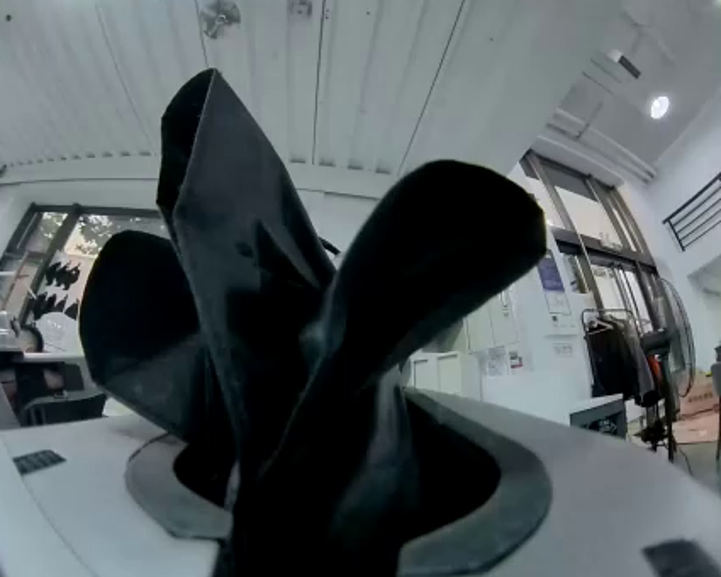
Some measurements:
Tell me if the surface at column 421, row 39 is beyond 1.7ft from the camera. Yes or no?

Yes

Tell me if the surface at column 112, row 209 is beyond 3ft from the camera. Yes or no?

Yes

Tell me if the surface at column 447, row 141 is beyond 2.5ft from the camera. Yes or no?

Yes

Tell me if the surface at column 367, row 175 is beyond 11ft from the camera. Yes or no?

No

